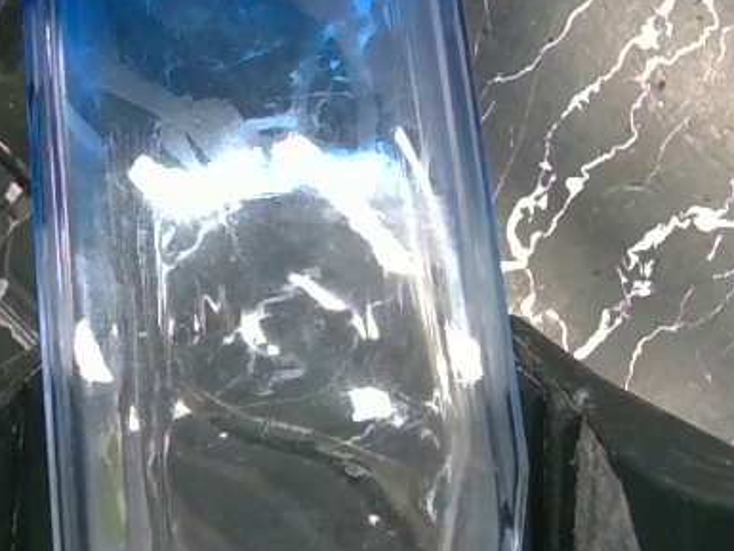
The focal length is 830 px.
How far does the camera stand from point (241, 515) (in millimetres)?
101

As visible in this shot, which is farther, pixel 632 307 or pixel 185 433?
pixel 632 307

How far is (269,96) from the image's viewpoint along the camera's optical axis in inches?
4.17

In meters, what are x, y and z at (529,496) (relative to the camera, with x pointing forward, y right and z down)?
(0.105, 0.020, 0.027)

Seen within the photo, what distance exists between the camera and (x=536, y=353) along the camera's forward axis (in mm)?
121

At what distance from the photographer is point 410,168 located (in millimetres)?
105

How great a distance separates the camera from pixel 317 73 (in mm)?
106

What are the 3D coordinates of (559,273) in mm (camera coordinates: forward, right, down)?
(374, 86, -1)

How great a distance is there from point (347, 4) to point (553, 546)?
7.2cm

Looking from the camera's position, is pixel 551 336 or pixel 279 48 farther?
pixel 551 336

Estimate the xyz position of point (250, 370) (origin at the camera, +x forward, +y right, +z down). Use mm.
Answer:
(103, -14, 12)

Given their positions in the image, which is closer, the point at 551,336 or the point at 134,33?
the point at 134,33

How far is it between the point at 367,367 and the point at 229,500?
2.3 cm

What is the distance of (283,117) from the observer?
10.6 centimetres

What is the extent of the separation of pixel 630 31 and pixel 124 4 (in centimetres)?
29.0

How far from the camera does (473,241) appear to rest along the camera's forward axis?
106mm

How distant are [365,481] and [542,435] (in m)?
0.022

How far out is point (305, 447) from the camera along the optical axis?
0.102 m

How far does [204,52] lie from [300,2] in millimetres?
14

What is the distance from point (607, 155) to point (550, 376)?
0.271 metres

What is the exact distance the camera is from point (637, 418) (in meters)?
0.094
